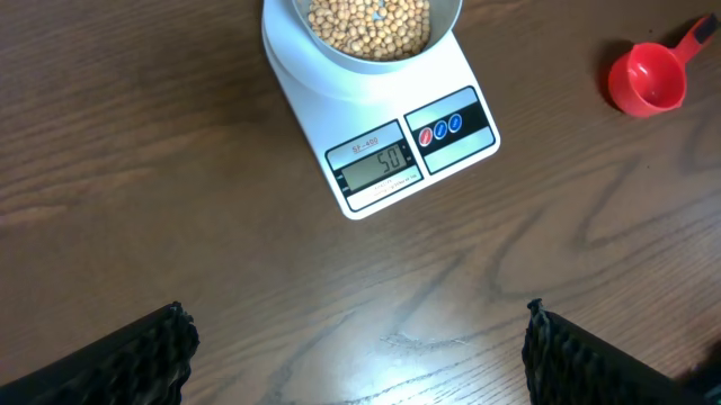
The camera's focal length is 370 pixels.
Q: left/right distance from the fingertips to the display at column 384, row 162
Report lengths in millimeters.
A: Should be 17 mm right.
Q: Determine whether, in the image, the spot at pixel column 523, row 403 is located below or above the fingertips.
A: In the image, the spot at pixel column 523, row 403 is below the fingertips.
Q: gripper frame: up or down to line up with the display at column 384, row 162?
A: You'd move down.
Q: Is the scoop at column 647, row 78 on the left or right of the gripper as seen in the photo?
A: Right, I think.
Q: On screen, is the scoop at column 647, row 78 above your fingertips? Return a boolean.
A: True.
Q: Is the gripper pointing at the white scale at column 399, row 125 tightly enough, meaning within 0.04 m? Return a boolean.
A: true
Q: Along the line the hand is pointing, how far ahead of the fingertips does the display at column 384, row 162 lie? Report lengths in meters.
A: Something like 0.216 m.
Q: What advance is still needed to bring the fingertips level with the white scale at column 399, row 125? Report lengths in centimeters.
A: About 23.0 cm, forward only.
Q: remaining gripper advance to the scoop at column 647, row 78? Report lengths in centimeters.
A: Around 28.7 cm forward.
